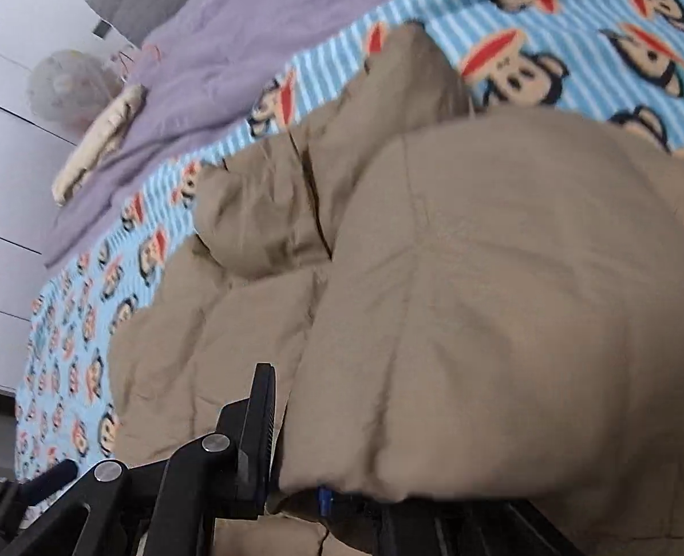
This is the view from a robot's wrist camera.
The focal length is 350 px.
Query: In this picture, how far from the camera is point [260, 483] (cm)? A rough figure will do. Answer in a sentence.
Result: The camera is separated from point [260, 483] by 7 centimeters.
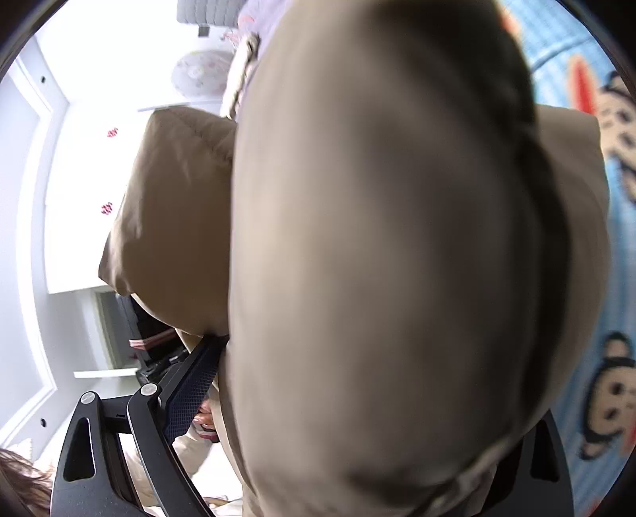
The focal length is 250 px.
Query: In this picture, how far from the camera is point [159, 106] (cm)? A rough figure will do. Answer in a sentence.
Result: The camera is separated from point [159, 106] by 140 centimeters.
